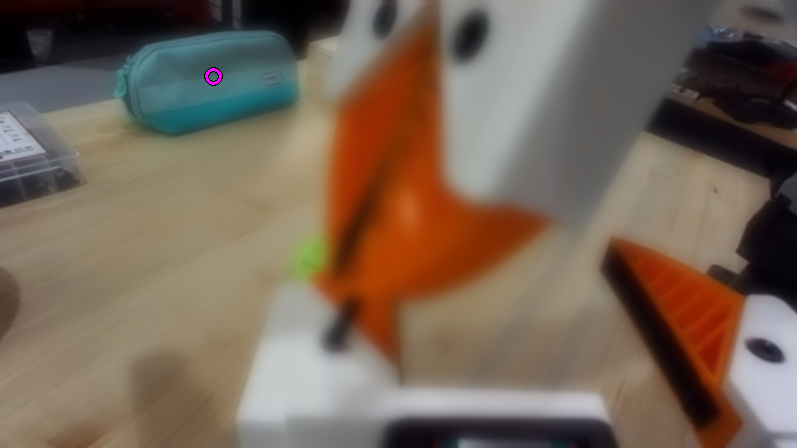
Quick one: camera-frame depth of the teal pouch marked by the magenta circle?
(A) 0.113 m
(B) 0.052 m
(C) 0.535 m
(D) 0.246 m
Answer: (C) 0.535 m
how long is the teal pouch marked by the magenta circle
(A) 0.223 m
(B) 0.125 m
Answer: (A) 0.223 m
